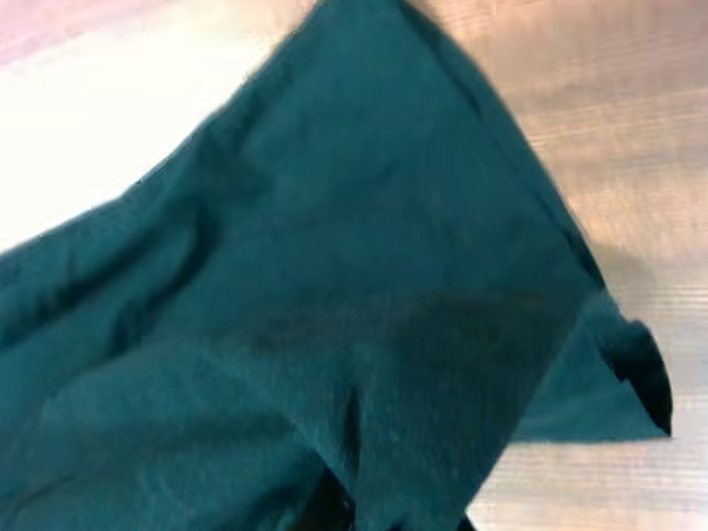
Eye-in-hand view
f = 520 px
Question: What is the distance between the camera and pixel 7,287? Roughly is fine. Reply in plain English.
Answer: The camera is separated from pixel 7,287 by 42cm.

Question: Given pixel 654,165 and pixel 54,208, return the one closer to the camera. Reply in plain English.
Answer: Looking at pixel 654,165 and pixel 54,208, what sits nearer the lens is pixel 654,165.

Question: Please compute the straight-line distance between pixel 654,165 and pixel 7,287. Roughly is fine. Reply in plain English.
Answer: Pixel 7,287 lies at a distance from pixel 654,165 of about 47cm.

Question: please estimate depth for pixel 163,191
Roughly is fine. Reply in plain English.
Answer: The image puts pixel 163,191 at a depth of 37cm.

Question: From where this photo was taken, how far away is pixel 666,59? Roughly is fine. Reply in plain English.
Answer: The distance from the camera to pixel 666,59 is 28cm.

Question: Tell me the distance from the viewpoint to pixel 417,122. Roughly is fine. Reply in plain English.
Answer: The distance from the camera to pixel 417,122 comes out to 33cm.

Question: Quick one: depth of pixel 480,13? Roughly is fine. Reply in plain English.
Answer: The depth of pixel 480,13 is 32cm.

